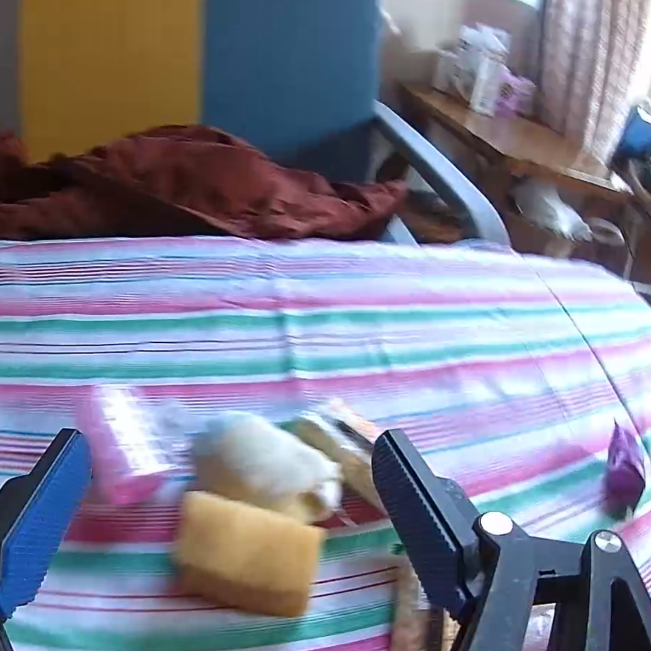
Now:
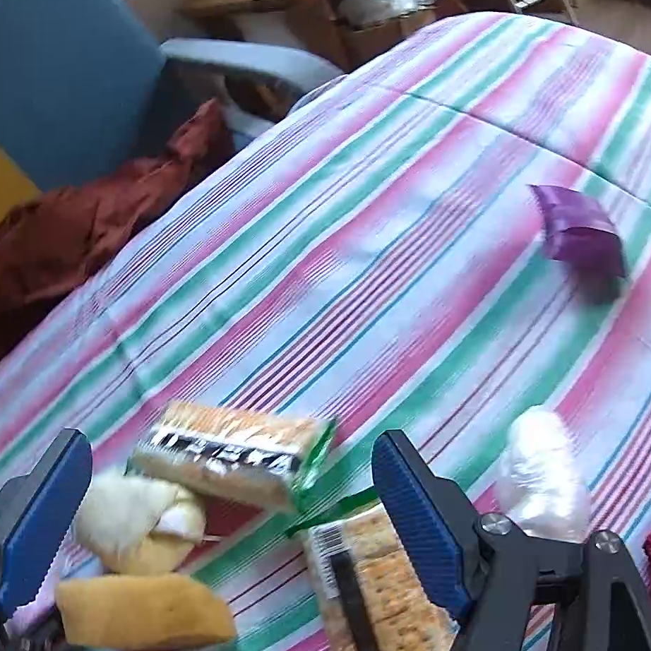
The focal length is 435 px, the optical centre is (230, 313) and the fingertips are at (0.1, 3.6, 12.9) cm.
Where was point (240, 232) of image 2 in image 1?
[417, 308]
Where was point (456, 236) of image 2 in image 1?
[556, 422]
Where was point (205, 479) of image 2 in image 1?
[358, 473]
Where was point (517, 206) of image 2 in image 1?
[593, 429]
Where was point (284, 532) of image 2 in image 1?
[390, 545]
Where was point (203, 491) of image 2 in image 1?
[348, 481]
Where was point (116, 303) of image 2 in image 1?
[287, 280]
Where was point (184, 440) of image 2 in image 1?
[352, 434]
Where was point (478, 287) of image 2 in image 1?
[555, 460]
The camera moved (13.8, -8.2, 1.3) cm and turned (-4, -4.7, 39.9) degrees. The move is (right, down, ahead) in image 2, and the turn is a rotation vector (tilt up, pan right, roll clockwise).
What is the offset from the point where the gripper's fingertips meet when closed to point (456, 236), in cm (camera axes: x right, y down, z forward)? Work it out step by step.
Match in image 1: (556, 422)
Lens distortion: too large to triangulate
Depth by eye ~ 24.1 cm
Right of the camera ~ 14.0 cm
Down from the camera ~ -4.8 cm
From the fingertips = (right, down, depth) - fingertips = (14.0, -4.8, 24.1) - (0.1, 3.6, 12.9) = (13.9, -8.4, 11.2) cm
Is that point where the fingertips would close? no
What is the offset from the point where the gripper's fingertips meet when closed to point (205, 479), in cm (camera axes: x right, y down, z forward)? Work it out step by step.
Match in image 1: (358, 473)
Lens distortion: too large to triangulate
Depth by eye ~ 20.3 cm
Right of the camera ~ -1.2 cm
Down from the camera ~ 8.1 cm
From the fingertips = (right, down, depth) - fingertips = (-1.2, 8.1, 20.3) - (0.1, 3.6, 12.9) = (-1.3, 4.5, 7.4) cm
Is that point where the fingertips would close? no
